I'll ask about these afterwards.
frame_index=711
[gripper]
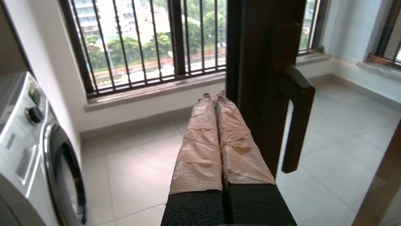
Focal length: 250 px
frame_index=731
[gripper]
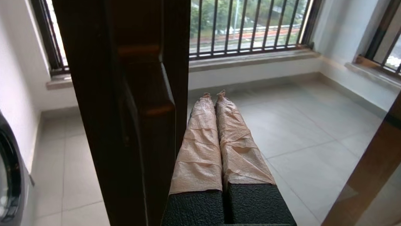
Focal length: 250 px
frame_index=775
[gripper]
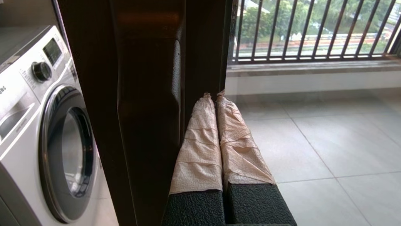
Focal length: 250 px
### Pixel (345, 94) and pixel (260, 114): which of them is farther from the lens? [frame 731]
pixel (345, 94)

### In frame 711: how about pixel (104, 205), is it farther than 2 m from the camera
no

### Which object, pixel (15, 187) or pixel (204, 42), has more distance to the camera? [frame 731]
pixel (204, 42)

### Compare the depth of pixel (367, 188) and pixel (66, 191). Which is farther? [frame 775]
pixel (367, 188)

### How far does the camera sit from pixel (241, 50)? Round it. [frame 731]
2.5 m

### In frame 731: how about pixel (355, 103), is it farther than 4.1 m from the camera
no

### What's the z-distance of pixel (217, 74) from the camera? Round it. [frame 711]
2.4 m

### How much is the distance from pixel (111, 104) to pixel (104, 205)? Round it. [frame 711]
0.8 m

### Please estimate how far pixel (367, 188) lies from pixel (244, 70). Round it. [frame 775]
1.2 m

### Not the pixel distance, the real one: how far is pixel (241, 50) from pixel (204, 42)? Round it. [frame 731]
0.4 m

